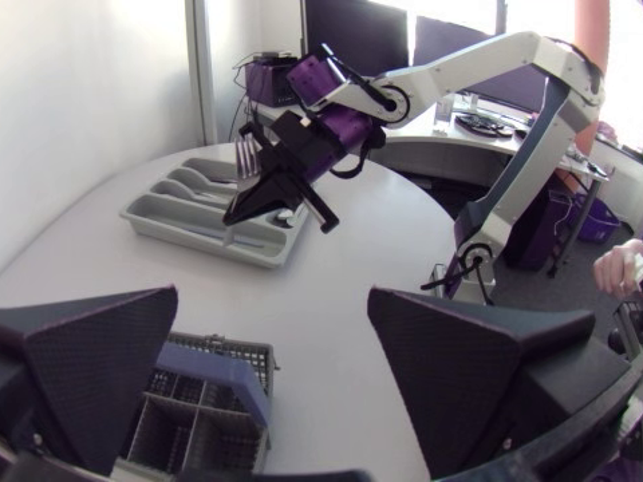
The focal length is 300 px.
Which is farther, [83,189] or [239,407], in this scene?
[83,189]

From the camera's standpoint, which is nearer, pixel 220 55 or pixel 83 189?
pixel 83 189

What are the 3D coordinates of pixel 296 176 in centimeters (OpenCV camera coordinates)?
(-2.5, -6.8, 31.4)

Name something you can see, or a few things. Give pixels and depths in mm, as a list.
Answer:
- drawer organizer (208, 224): 578 mm

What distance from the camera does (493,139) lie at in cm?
122.6

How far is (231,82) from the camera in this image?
58.08 inches

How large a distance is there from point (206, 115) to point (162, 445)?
0.929m

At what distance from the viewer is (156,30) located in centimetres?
77.6

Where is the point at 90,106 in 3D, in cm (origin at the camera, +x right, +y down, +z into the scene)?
(-64.1, -37.8, 61.1)

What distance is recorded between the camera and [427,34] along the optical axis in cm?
129.2

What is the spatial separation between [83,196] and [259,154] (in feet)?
2.287

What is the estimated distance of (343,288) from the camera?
49.8 centimetres

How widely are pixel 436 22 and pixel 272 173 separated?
1588 mm

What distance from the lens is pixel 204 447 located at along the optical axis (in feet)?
0.713

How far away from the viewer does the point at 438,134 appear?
118.0cm

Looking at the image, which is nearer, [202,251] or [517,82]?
[202,251]

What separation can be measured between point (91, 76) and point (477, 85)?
1809 millimetres

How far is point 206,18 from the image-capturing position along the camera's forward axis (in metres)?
0.684
